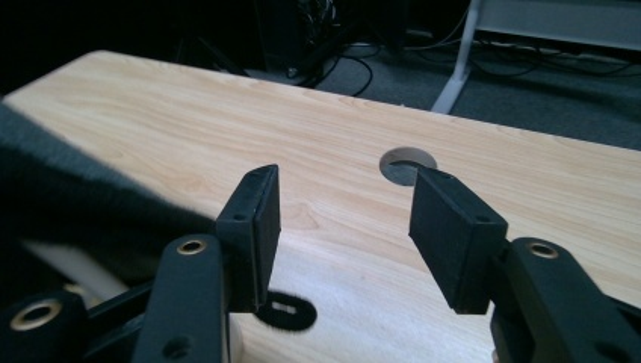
1. How far away from the viewer does the spot at pixel (222,273) sit? A rough figure will do.
About 6 cm
2. How far away from the viewer does the spot at pixel (167,70) sit? A rough figure will do.
About 46 cm
3. How far away from the viewer does the spot at pixel (210,191) sit? A rough figure will do.
About 29 cm
4. How far away from the viewer does the spot at pixel (540,150) sit? A rough figure will do.
About 29 cm
5. How far away from the viewer does the spot at pixel (321,46) sit? A rough figure will do.
About 160 cm
6. How far away from the viewer does the spot at pixel (336,85) sit? A rough figure will do.
About 157 cm
7. What's the depth to the spot at pixel (472,277)? A rough figure will do.
About 7 cm
